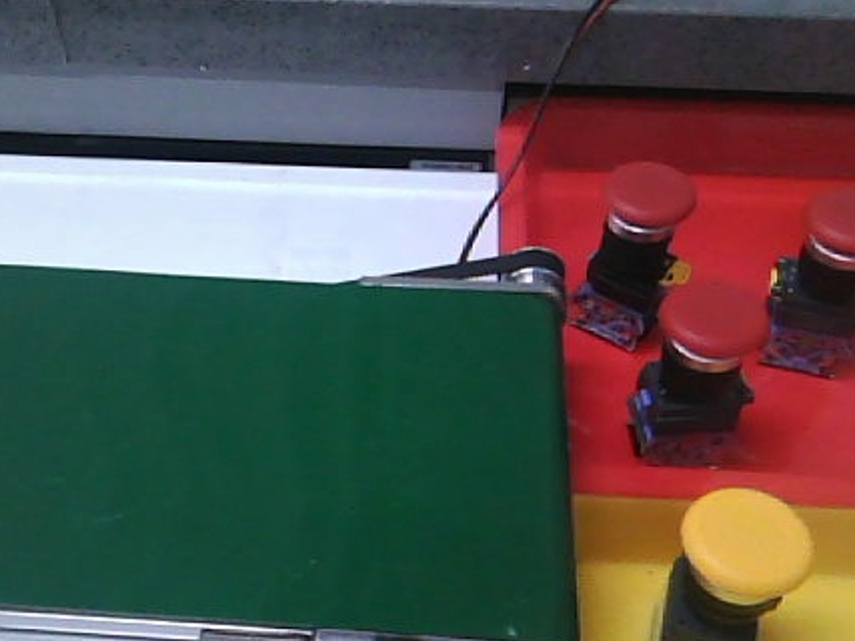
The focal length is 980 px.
Seen through the front of a slide of this image, which side holds the red button @ (653,195), right or left?
Right
In a coordinate system for this image where y increases upward, would the red button @ (653,195) get a lower y value than the yellow button @ (745,543)?
No
